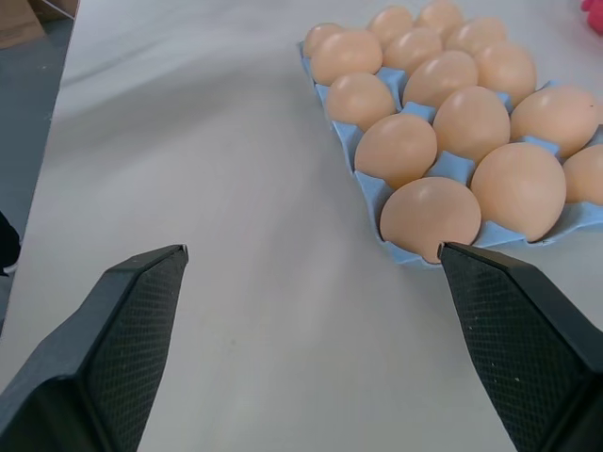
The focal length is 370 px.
> Say how far point (182, 81) is from point (542, 364). (Unit: cm) Leave out the unit.
33.7
> Say how far point (64, 166) is from point (153, 263). (Unit: cm) Leave out the unit.
24.0
> Say how far point (128, 432) is from point (391, 191). (Unit: cm) Leave out the unit.
14.2
